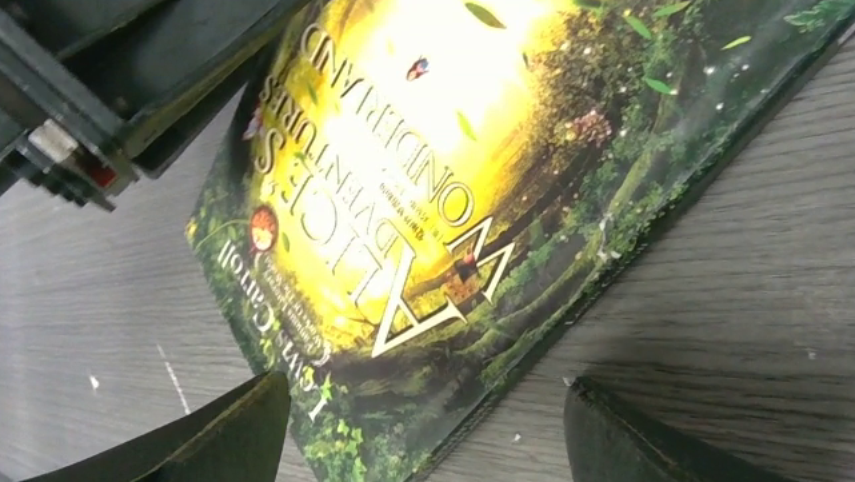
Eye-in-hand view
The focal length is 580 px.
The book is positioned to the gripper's right.
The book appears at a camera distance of 152 millimeters.
